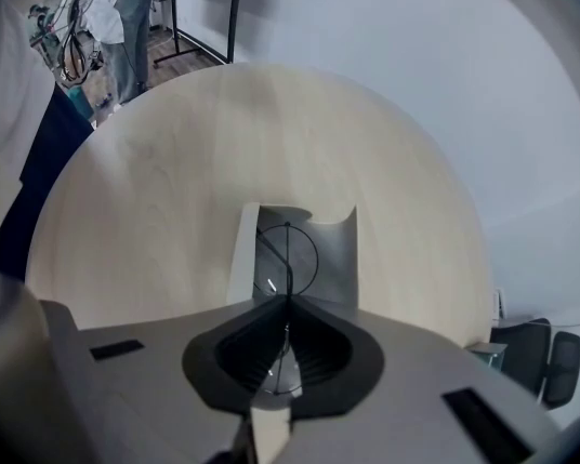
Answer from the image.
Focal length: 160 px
The distance from the camera to the spot at pixel (216, 216) is 13.9 centimetres.
Along the camera's viewing axis, the spot at pixel (235, 188) is 15.0 centimetres out.
The spot at pixel (433, 154) lies at roughly 31.6 centimetres from the camera.
A string stretched from the spot at pixel (433, 154) to the spot at pixel (342, 88) would measure 28.8 centimetres.
Measured in 3D, the distance from the spot at pixel (235, 188) to the spot at pixel (378, 197) is 18.1 centimetres.
The camera depth at the spot at pixel (378, 197) is 20.3 centimetres.
Measured point to point, the spot at pixel (312, 230) and the spot at pixel (216, 216) are 9.2 centimetres apart.
